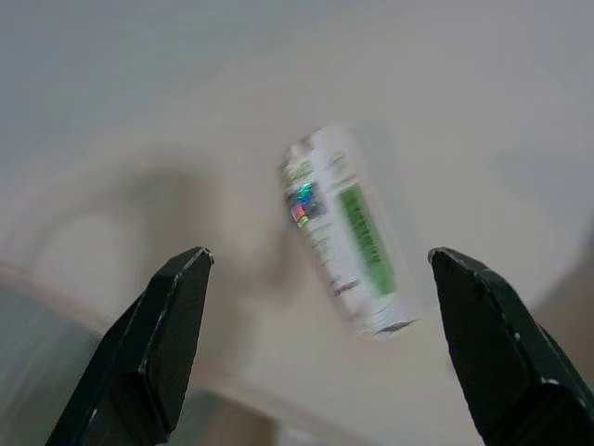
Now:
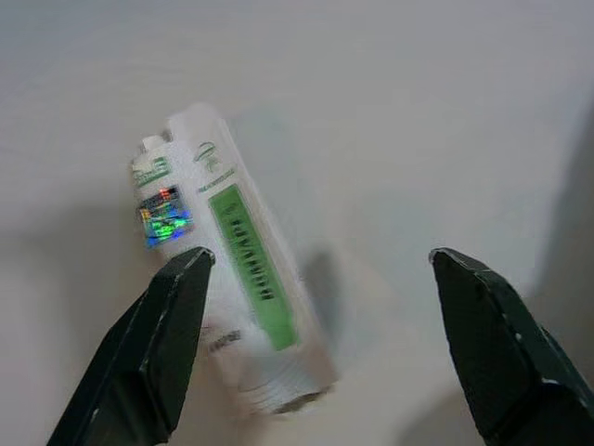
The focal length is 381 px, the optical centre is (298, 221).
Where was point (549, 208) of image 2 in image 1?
out of view
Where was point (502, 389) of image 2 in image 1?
on the gripper
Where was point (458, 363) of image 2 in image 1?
on the gripper
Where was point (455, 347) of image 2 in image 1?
on the gripper
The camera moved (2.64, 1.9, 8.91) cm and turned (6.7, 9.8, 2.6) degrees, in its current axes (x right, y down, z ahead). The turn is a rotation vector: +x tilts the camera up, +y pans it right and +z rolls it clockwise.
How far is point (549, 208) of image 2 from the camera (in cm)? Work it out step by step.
Same point in image 1: out of view, so can't triangulate
Estimated depth ~ 18.9 cm
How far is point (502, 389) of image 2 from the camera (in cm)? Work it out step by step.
Same point in image 1: it moves with the camera, so can't triangulate
Estimated depth ~ 7.2 cm
